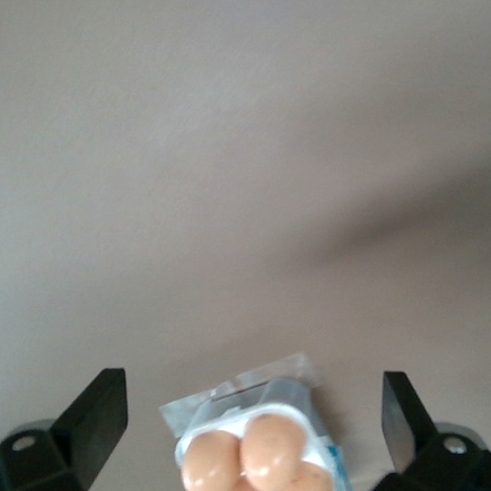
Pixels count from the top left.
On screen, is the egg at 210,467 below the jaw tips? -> Yes.
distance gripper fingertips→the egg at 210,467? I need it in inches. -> About 6.5 in.
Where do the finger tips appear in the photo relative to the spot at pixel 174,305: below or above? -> Below.
